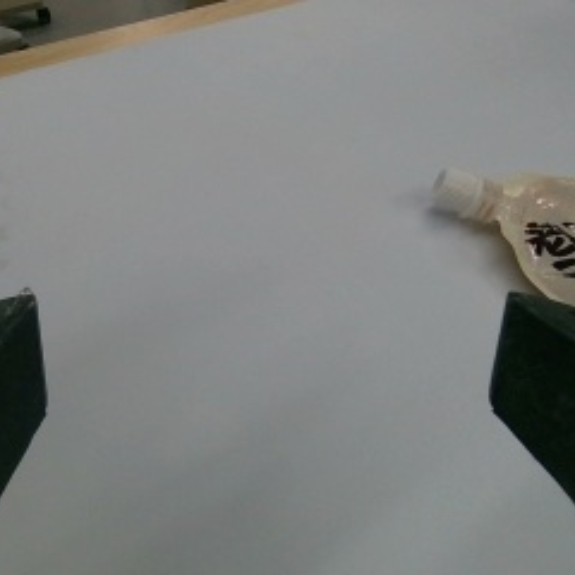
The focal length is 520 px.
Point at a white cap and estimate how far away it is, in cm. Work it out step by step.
Position in the image: (458, 185)
Opposite edges: (434, 184), (482, 200)
Apparent span = sqrt((482 - 434)^2 + (200 - 184)^2) = 51 px
True span ≈ 2.1 cm
Depth = focal length * true span / apparent span = 520 * 2.1 / 51 = 21.4 cm
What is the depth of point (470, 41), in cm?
37.7
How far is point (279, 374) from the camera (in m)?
0.188
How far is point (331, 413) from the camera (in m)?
0.177
